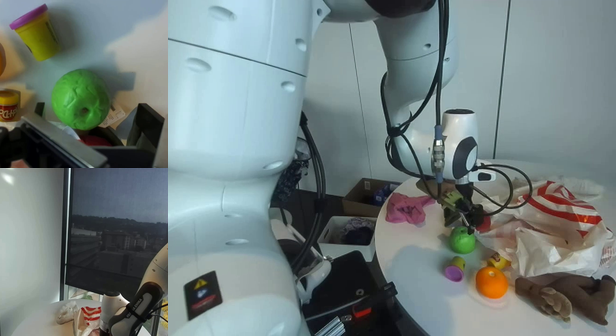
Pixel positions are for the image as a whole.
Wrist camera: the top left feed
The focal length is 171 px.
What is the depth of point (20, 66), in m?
0.255
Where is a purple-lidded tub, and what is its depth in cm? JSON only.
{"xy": [40, 38], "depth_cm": 19.9}
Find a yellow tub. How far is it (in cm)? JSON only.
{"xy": [3, 106], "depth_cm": 23.7}
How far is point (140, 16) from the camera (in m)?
0.227
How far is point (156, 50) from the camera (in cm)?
24.3
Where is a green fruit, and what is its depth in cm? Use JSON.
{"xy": [80, 99], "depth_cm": 19.8}
